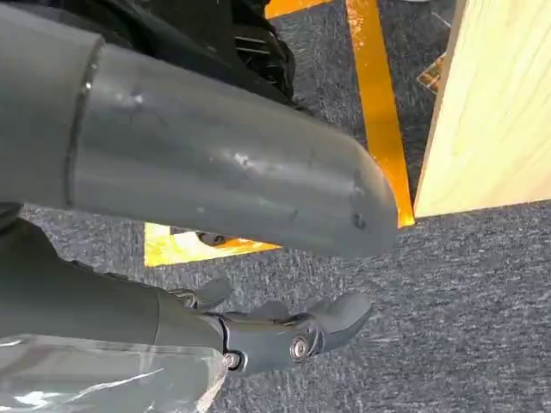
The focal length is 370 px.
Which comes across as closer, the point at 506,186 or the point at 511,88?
the point at 511,88

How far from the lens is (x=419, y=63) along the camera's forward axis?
2.418 feet

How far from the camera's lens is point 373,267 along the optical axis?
2.134 feet

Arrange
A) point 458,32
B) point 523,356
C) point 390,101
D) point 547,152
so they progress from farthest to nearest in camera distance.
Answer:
point 390,101, point 523,356, point 547,152, point 458,32

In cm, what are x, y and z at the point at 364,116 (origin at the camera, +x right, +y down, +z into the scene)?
(17.5, -17.7, 73.4)

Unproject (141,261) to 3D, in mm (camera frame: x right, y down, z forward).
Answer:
(-285, 118, 787)

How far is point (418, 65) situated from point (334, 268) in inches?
17.08

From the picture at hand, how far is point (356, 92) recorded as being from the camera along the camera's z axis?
2.474 ft

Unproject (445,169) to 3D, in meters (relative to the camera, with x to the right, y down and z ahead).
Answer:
(0.205, -0.045, 0.450)

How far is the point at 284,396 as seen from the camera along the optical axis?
0.633 metres

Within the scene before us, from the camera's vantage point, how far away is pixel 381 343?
2.009 feet

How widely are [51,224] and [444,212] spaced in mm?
858

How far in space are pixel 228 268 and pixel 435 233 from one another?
1.253ft

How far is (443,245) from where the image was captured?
628 millimetres

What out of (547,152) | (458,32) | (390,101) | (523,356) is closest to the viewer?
(458,32)

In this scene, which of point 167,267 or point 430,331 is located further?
point 167,267

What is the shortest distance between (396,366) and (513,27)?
0.522 meters

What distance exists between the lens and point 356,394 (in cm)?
60.1

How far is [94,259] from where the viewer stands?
0.817 meters

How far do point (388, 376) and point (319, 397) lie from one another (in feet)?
0.389

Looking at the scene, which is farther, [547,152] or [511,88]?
[547,152]

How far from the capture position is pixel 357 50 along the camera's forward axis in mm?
781

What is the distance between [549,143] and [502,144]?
0.054m
